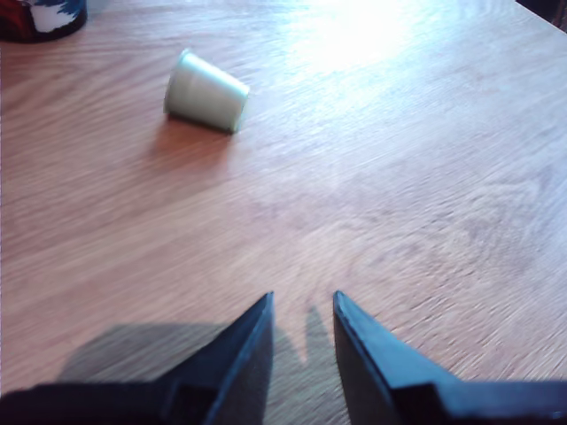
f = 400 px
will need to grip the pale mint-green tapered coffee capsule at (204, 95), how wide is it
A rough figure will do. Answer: 39 millimetres
